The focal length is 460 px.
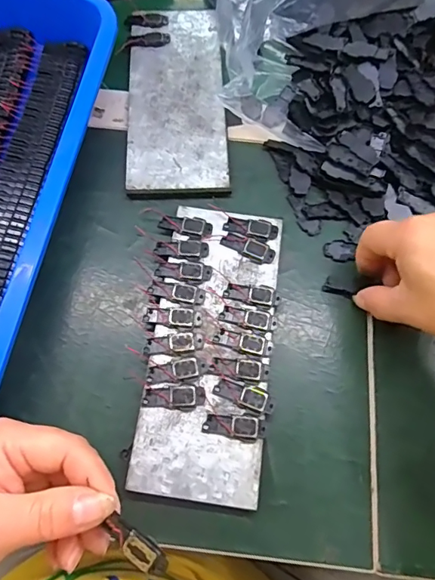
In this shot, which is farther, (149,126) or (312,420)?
(149,126)

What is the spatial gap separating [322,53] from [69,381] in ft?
1.11

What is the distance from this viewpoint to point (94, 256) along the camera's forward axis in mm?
337

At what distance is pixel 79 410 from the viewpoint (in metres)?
0.30

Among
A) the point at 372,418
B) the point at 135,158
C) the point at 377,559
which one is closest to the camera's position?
the point at 377,559

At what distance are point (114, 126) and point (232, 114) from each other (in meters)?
0.10

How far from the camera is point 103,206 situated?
0.35 m

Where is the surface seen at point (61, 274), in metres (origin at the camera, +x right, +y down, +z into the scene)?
(-0.113, -0.011, 0.333)

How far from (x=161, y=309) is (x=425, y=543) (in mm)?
213

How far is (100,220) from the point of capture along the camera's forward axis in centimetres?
34.8

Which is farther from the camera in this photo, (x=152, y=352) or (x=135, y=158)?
(x=135, y=158)

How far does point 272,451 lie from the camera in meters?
0.29

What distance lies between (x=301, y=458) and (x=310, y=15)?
0.30 meters

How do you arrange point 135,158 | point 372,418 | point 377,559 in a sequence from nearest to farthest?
point 377,559
point 372,418
point 135,158

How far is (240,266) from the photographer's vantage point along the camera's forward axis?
0.34 metres

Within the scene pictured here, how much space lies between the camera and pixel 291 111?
15.04 inches

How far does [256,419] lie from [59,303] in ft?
0.52

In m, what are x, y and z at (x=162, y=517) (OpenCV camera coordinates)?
(-0.033, 0.137, 0.284)

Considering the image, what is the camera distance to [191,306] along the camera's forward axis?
1.049ft

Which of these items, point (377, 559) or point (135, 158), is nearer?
point (377, 559)

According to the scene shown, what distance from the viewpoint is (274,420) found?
0.994 ft

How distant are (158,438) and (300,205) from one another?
0.653 ft

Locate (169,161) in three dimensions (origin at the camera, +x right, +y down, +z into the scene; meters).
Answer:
(-0.038, -0.101, 0.362)
